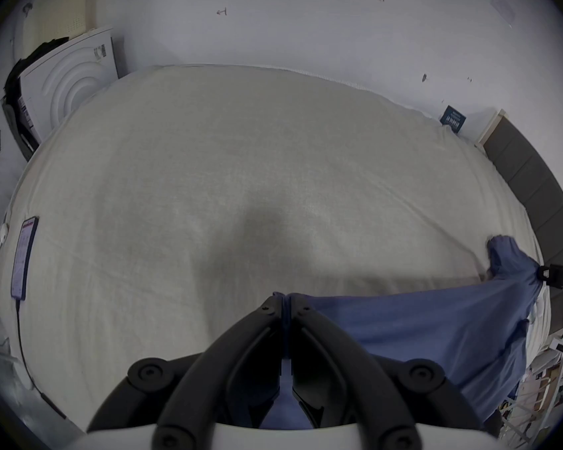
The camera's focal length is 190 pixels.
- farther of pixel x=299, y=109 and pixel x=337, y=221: Pixel x=299, y=109
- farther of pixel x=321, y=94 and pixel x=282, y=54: Pixel x=282, y=54
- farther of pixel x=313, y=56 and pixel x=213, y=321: Pixel x=313, y=56
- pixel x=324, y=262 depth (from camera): 20.7 centimeters
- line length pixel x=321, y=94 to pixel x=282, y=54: 40.0 centimeters
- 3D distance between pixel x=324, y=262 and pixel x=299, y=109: 35.1 centimeters
